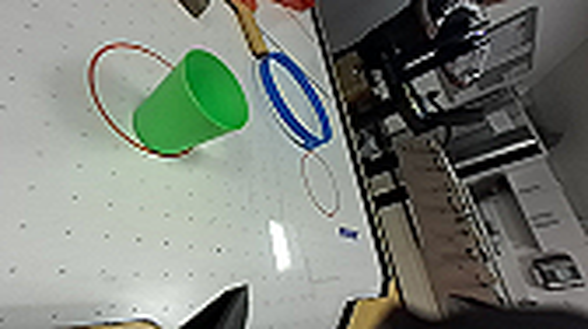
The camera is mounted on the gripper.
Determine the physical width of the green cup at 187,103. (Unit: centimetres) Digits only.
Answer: 5.8
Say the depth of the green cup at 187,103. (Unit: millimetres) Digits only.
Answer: 249
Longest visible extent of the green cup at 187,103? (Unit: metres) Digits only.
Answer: 0.099
